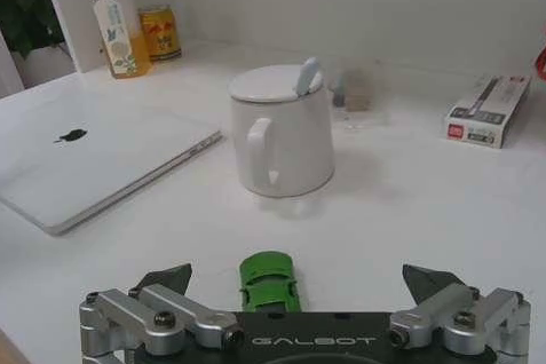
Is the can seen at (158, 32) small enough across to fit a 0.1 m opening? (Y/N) Y.
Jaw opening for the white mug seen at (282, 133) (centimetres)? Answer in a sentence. For the white mug seen at (282, 133), the width is 8.6 cm.
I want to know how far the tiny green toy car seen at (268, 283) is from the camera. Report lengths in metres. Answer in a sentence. The camera sees the tiny green toy car seen at (268, 283) at a depth of 0.273 m.
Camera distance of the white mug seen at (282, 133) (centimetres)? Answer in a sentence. The estimated depth of the white mug seen at (282, 133) from the camera is 35.7 cm.
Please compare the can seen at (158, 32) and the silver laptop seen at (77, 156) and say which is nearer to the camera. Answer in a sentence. Between the silver laptop seen at (77, 156) and the can seen at (158, 32), the nearer to the camera turns out to be the silver laptop.
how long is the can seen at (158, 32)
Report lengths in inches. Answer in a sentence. At its longest, the can seen at (158, 32) measures roughly 3.5 in.
